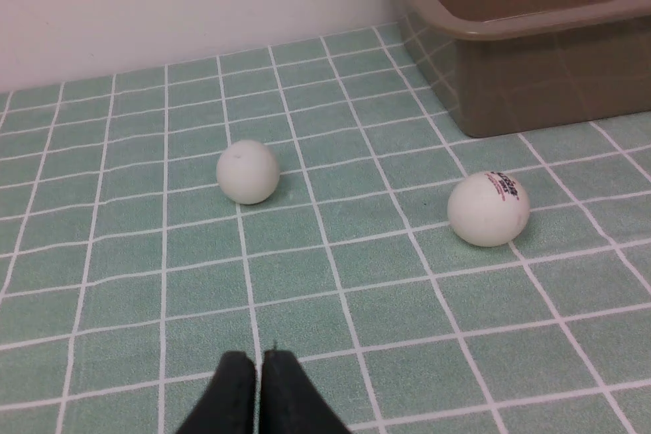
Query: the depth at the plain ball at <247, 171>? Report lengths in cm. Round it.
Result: 36 centimeters
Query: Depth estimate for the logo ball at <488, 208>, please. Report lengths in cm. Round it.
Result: 31 centimeters
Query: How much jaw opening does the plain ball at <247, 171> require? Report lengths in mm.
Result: 40 millimeters
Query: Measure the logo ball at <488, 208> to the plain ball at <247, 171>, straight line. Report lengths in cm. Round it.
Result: 14 centimeters
